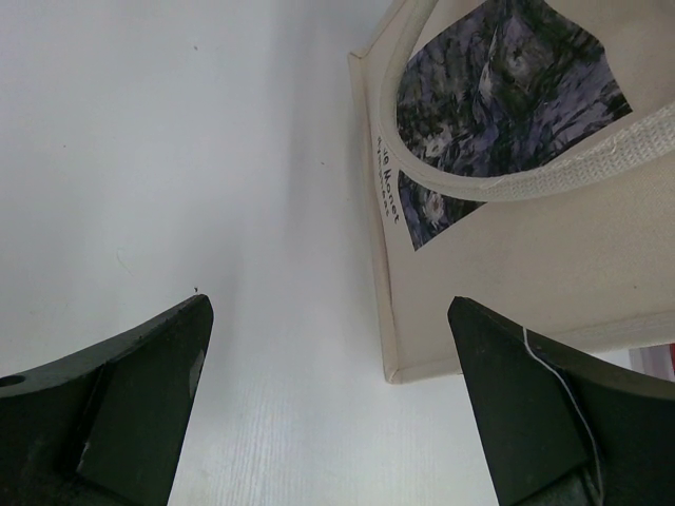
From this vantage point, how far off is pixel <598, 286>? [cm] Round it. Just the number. 21
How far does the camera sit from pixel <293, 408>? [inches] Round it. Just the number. 13
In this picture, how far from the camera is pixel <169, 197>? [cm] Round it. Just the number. 34
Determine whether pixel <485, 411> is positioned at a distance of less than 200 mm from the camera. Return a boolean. True
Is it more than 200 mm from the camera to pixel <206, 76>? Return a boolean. True
